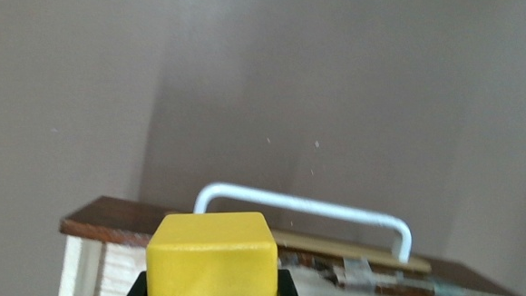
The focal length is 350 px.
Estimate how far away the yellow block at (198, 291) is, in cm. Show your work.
Physical size ≈ 4.9 cm
Endpoints: (146, 293), (278, 288)
Size in pixels = √((278 - 146)² + (293 - 288)²) = 132 px
Depth = focal length × physical size / size in pixels = 350 × 4.9 / 132 = 13.0 cm
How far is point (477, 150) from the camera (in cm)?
40.5
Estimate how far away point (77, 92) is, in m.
0.37
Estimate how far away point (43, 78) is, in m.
0.37
